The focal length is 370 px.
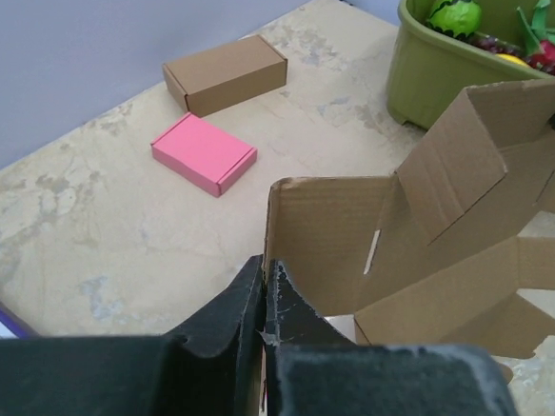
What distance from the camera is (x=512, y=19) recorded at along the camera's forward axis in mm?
599

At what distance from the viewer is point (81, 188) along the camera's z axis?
1.667 ft

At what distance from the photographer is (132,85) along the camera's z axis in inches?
24.01

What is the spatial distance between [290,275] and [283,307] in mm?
73

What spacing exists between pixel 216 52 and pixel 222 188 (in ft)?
0.85

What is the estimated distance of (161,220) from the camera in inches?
18.97

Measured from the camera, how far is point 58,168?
0.53m

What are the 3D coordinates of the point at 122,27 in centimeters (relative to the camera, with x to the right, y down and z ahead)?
(-22.7, -26.5, 54.2)

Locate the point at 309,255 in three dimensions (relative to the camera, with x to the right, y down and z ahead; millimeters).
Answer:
(15, 21, 166)

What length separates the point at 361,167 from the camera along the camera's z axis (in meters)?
0.54

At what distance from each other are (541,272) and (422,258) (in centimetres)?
14.3

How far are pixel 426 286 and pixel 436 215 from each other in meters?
0.11

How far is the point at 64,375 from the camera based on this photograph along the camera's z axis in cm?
3.2

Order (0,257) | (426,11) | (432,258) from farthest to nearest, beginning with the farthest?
(426,11) → (0,257) → (432,258)

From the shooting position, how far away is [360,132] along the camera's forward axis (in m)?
0.58

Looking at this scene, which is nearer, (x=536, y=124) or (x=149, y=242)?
(x=536, y=124)

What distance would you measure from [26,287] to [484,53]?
59.5 cm

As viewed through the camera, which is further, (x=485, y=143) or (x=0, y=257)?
(x=0, y=257)

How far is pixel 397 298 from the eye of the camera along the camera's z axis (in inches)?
8.86

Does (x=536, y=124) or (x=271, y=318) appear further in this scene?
(x=536, y=124)

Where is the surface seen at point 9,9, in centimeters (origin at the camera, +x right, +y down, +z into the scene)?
(-31.0, -23.0, 43.1)

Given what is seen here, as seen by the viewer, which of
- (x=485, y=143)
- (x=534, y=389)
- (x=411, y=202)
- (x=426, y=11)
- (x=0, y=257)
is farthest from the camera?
(x=426, y=11)

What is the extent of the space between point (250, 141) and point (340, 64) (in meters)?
0.26
